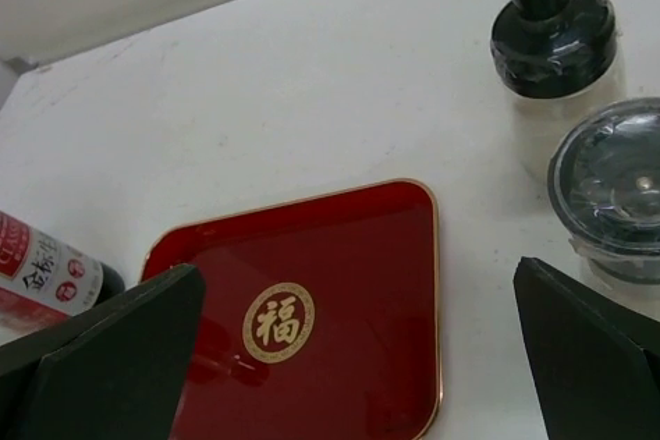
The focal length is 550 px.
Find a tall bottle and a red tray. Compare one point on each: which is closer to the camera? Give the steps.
Tall bottle: pixel (554, 36), depth ≈ 24.5 cm
Red tray: pixel (319, 357), depth ≈ 34.0 cm
Compare the depths: 24.5 < 34.0
Closer: tall bottle
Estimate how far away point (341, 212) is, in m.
0.39
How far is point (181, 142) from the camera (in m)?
0.52
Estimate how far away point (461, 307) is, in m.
0.32
